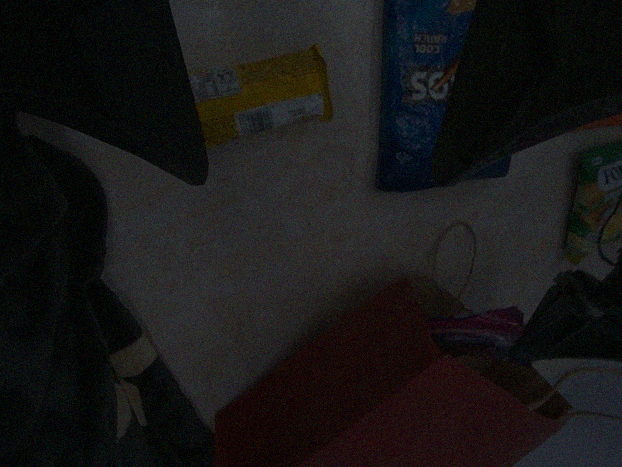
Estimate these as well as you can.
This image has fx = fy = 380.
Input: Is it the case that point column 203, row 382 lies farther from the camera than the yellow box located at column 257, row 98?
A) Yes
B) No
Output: A)
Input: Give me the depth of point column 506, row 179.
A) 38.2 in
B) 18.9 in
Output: B)
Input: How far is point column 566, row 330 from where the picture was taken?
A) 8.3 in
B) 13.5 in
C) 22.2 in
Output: B)
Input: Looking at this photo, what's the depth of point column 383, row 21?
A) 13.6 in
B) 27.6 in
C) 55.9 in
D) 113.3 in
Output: A)
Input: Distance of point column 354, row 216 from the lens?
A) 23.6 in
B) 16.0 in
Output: B)
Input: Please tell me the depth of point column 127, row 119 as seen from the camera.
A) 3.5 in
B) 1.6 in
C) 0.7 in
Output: A)
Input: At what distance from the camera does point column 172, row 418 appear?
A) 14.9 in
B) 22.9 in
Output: A)
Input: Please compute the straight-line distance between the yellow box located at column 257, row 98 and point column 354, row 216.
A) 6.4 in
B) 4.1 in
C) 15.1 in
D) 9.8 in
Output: A)
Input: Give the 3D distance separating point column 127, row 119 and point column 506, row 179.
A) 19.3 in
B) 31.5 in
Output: A)
